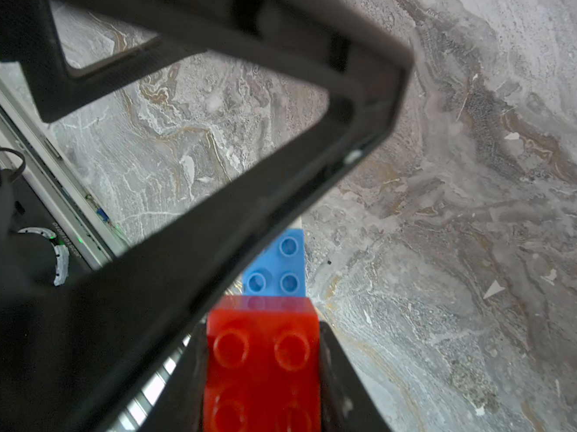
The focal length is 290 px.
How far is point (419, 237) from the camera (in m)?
0.271
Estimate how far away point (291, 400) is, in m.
0.074
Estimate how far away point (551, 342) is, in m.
0.251
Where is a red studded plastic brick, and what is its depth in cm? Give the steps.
Location: (261, 373)
Opposite edges: (207, 367), (319, 367)
Apparent size = 319 - 207 = 112 px
Actual size ≈ 2.9 cm
Depth = focal length × actual size / apparent size = 290 × 2.9 / 112 = 7.5 cm
